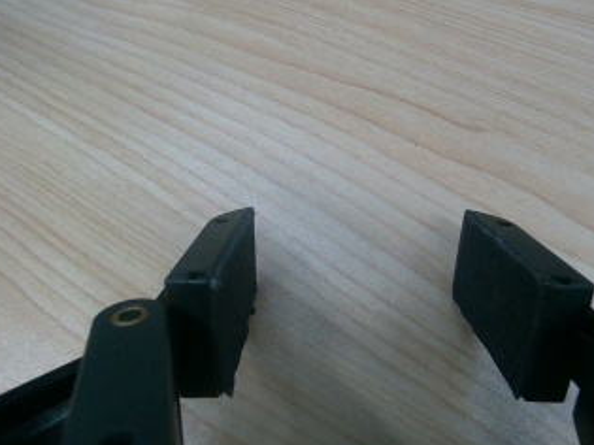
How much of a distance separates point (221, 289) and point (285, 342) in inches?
1.49

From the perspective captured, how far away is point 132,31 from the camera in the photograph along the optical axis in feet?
0.545

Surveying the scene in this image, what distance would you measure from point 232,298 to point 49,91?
0.402 feet

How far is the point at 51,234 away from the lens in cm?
12.0

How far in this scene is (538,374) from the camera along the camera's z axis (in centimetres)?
6.6

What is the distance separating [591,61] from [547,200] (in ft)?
0.235

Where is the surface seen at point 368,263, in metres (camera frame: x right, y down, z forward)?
(0.020, 0.011, 0.111)

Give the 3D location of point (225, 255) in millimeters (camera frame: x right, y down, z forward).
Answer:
(-13, 6, 74)

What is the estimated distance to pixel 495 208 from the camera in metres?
0.117

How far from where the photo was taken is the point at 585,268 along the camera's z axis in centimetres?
10.7

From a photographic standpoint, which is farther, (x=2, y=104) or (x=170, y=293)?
(x=2, y=104)

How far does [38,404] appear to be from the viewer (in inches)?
2.50

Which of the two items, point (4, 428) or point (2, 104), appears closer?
point (4, 428)

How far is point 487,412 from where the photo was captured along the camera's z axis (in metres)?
0.090

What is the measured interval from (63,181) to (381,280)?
0.330 ft

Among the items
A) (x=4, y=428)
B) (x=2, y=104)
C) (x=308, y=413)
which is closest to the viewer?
(x=4, y=428)

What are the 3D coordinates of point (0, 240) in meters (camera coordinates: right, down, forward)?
(-0.084, 0.005, 0.119)

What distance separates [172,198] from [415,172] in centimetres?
7.4

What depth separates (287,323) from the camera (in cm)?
10.3

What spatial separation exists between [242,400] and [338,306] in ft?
0.105

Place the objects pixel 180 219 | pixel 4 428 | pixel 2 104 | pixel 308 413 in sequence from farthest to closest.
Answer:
pixel 2 104 > pixel 180 219 > pixel 308 413 > pixel 4 428

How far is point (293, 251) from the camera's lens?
113mm

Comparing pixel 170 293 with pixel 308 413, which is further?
pixel 308 413
